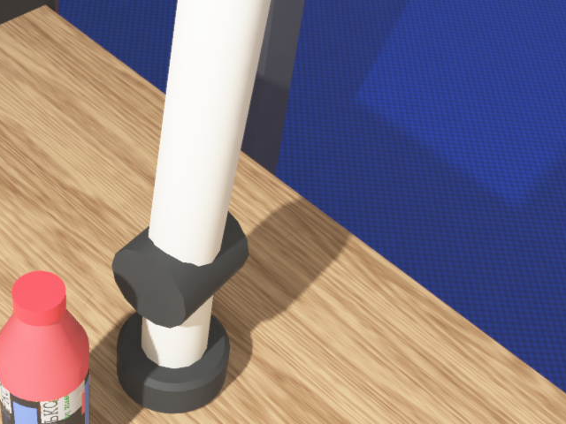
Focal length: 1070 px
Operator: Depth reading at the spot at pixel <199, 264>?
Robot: 66.1 cm
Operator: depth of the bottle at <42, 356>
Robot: 60.8 cm
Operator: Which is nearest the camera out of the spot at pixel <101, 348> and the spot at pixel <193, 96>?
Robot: The spot at pixel <193, 96>
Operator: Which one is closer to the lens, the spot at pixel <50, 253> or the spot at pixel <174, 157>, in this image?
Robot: The spot at pixel <174, 157>
